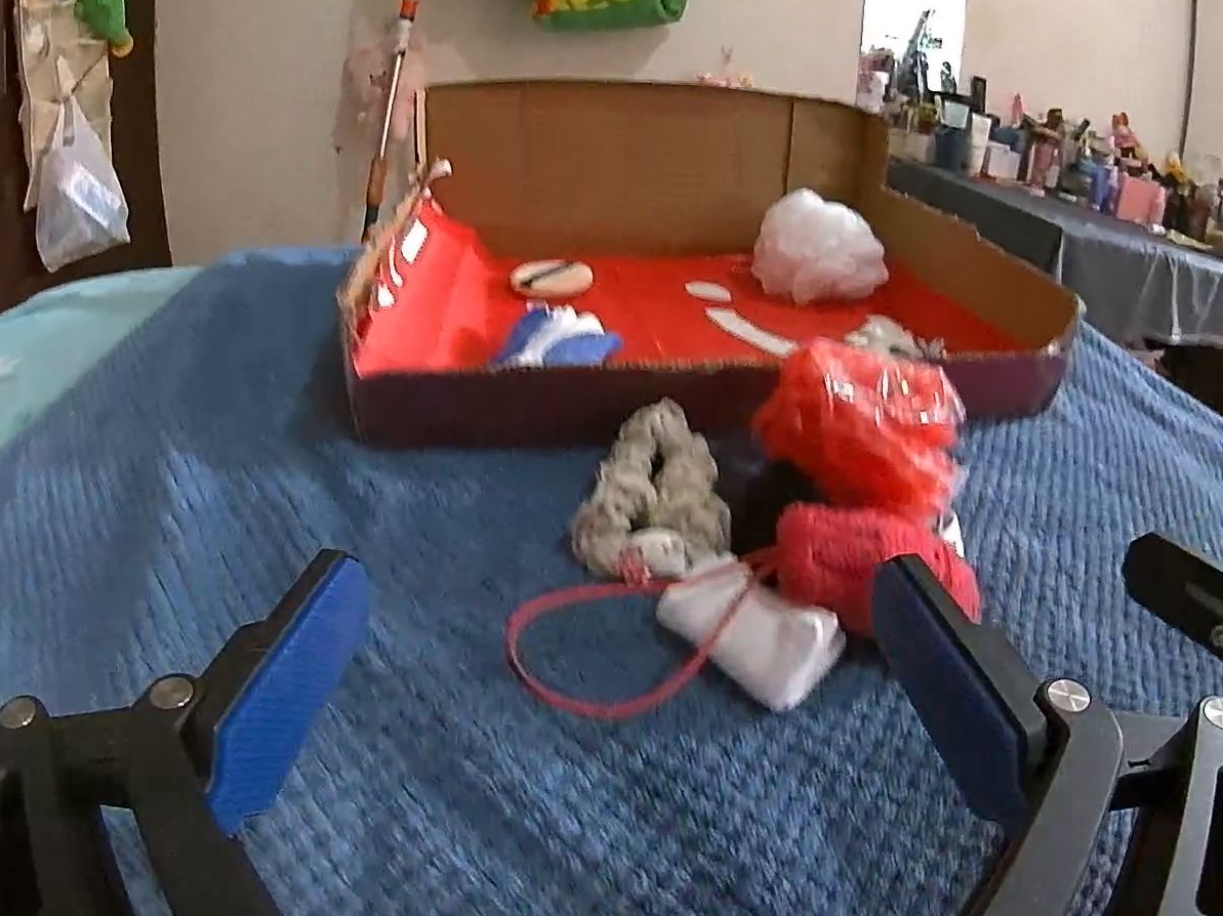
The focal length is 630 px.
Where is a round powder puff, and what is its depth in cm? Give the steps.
Location: (556, 279)
Endpoints: (510, 279), (593, 279)
Size in pixels = 593 − 510 = 83 px
True size ≈ 5.4 cm
Distance from the camera = focal length × true size / size in pixels = 630 × 5.4 / 83 = 41.0 cm
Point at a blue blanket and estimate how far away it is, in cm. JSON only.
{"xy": [504, 875], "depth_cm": 10.4}
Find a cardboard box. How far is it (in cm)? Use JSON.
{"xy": [647, 177], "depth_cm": 45.9}
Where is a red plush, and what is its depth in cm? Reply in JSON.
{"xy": [828, 551], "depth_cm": 15.9}
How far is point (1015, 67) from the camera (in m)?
1.276
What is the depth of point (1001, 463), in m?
0.257
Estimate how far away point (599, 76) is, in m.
1.261
